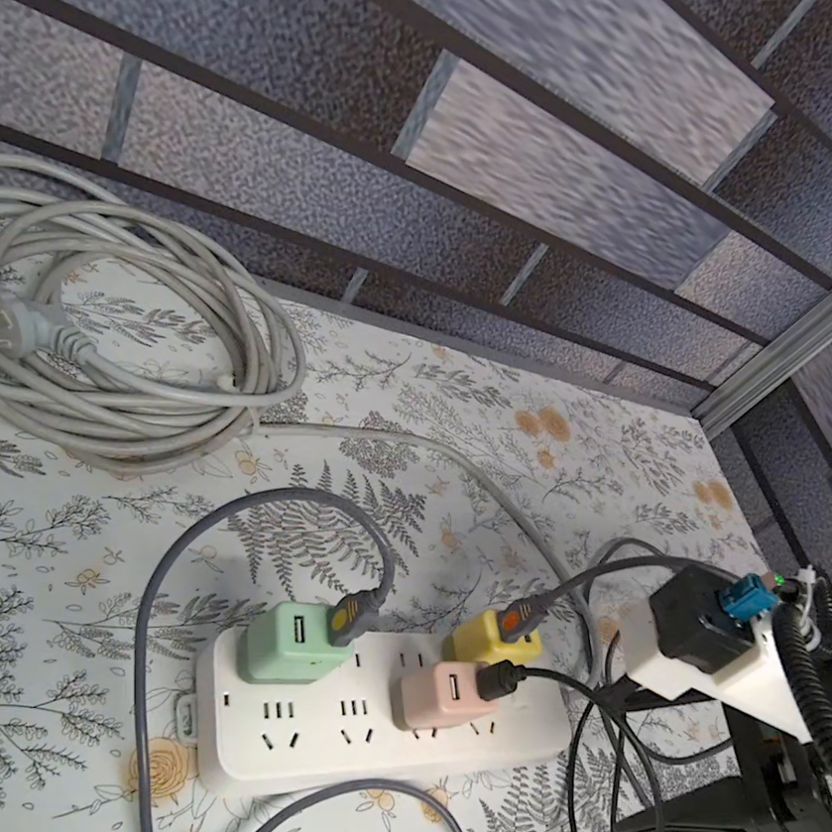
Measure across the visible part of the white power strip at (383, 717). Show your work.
True size ≈ 7.5 cm
Opposite edges: (383, 632), (383, 776)
Size in pixels = 776 − 632 = 144 px
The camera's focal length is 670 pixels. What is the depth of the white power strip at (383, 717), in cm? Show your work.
Depth = focal length × true size ÷ size in pixels = 670 × 7.5 ÷ 144 = 34.9 cm
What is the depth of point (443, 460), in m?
0.546
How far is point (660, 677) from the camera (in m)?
0.275
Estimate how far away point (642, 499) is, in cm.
69.1
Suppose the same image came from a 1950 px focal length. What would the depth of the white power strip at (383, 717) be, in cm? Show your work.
Depth = focal length × true size ÷ size in pixels = 1950 × 7.5 ÷ 144 = 101.6 cm
